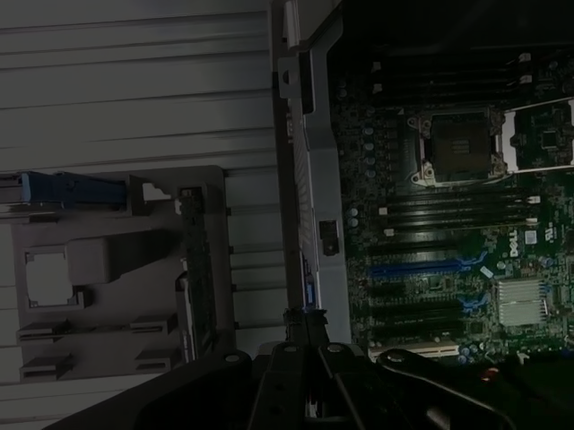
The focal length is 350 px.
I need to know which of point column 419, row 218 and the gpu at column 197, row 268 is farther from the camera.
point column 419, row 218

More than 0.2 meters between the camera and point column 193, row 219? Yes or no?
yes

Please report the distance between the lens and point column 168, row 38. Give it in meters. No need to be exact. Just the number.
0.36

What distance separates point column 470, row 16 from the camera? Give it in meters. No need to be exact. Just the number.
0.28

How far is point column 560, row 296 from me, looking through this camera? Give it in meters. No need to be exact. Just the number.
0.35

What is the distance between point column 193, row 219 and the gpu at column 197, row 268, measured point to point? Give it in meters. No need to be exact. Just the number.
0.04

